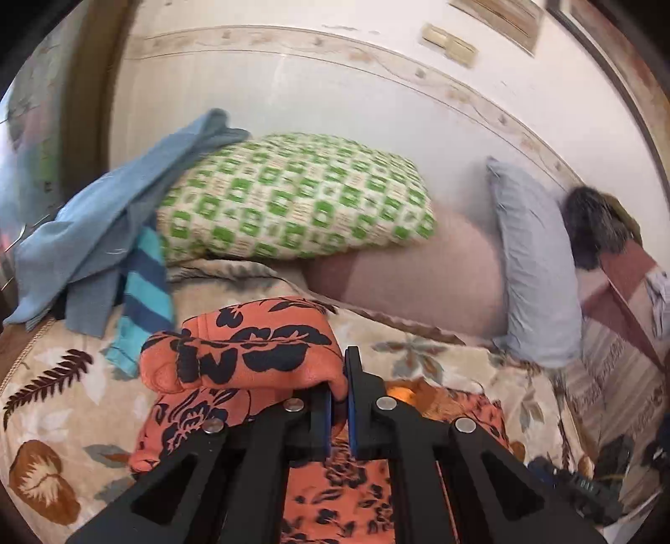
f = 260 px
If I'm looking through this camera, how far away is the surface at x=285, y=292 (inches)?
16.2 in
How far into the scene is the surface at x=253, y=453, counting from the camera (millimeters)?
55 mm
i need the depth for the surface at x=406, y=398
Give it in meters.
0.371 m
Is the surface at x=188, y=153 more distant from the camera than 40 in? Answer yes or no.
no
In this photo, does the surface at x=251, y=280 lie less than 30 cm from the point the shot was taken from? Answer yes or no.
no
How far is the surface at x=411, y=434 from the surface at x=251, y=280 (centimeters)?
39.4 cm
